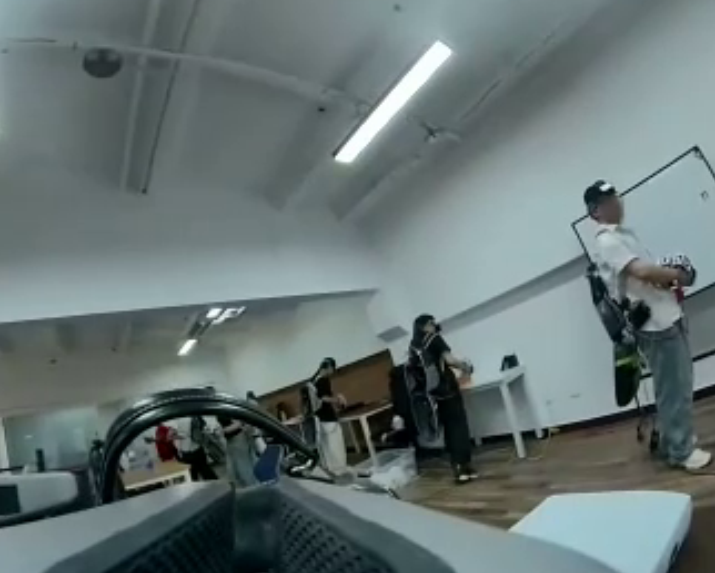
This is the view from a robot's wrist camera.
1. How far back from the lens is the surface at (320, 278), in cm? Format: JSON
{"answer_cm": 393}
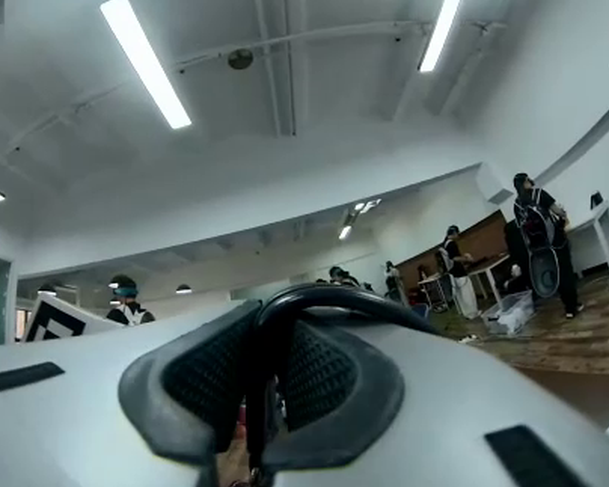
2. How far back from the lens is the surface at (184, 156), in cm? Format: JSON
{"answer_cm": 301}
